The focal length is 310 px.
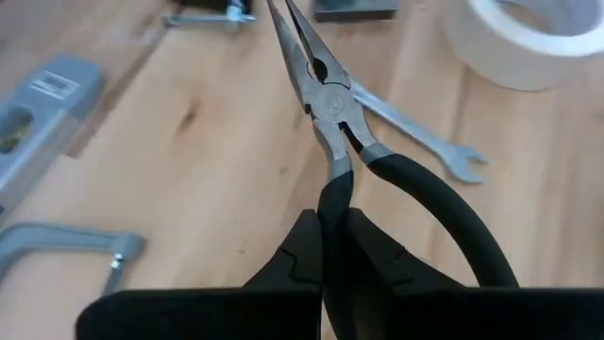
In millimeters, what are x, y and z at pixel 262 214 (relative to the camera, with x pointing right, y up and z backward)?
(-25, -25, -185)

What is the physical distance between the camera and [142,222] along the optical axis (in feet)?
0.588

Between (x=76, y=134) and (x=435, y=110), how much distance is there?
0.245 meters

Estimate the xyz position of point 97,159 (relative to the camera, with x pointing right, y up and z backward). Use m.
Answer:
(-0.131, 0.009, -0.192)

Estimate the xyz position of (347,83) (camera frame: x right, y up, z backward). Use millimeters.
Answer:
(16, 33, -112)

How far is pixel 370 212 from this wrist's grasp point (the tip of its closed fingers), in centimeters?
8.6

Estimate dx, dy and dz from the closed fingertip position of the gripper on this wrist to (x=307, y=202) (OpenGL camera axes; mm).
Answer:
(-8, 1, -80)

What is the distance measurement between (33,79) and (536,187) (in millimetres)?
336

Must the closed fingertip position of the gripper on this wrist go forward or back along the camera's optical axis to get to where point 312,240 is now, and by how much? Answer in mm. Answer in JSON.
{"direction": "back", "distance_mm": 30}

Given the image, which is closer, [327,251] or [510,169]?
[327,251]

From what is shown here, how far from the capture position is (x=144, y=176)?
0.622 feet

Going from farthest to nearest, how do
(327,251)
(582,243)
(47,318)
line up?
(582,243), (47,318), (327,251)

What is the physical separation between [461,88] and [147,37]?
239mm

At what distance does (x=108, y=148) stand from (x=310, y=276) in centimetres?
18.8

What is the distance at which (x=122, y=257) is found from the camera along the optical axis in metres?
0.164

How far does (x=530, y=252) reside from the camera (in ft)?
0.611

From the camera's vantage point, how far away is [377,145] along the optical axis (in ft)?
0.348

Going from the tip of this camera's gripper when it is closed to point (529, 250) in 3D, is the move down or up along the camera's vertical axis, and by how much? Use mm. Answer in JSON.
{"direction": "down", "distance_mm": 29}

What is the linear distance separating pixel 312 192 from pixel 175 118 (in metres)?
0.105

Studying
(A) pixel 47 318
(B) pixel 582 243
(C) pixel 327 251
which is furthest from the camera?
(B) pixel 582 243

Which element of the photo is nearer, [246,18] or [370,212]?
[370,212]

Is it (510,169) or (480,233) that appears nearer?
(480,233)

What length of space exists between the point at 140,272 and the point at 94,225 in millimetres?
41

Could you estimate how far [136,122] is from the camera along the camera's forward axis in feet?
0.664

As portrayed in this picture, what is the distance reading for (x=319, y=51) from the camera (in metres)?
0.115

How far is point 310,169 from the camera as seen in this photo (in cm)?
19.8

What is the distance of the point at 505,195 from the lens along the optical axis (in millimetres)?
199
